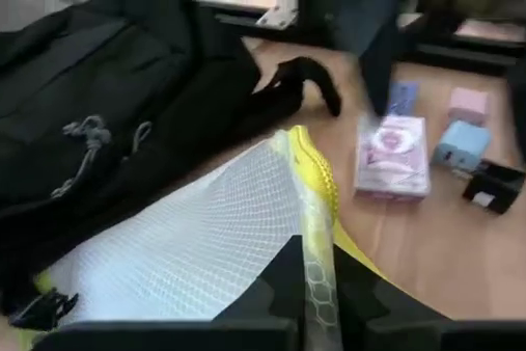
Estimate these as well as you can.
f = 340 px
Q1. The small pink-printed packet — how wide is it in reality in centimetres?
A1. Approx. 6.5 cm

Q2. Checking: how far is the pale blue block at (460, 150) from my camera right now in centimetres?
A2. Approx. 32.5 cm

